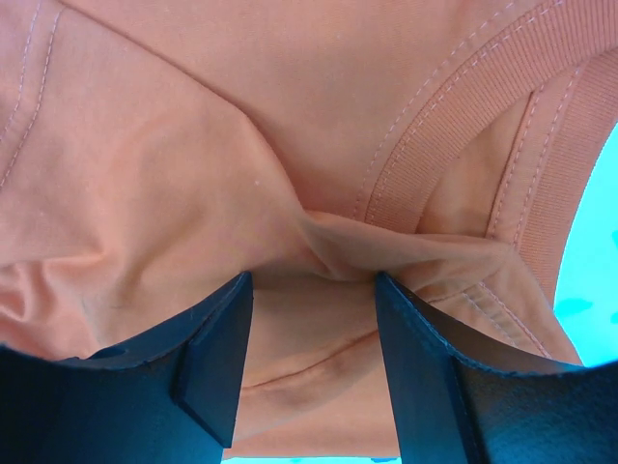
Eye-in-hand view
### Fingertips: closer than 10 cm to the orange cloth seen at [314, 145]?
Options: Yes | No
Yes

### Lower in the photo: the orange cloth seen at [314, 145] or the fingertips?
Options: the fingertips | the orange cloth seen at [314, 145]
the fingertips

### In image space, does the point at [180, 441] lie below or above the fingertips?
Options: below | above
below

